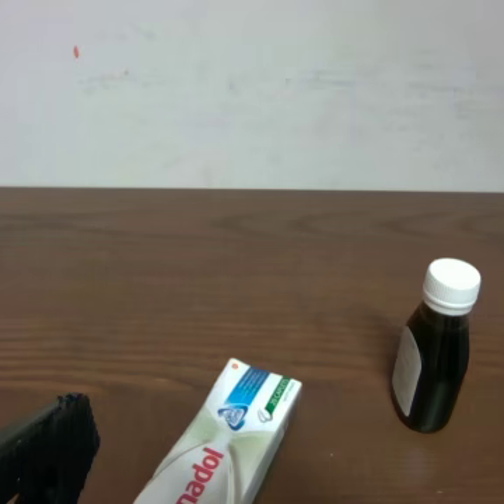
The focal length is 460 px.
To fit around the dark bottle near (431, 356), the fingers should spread 4.1 centimeters.
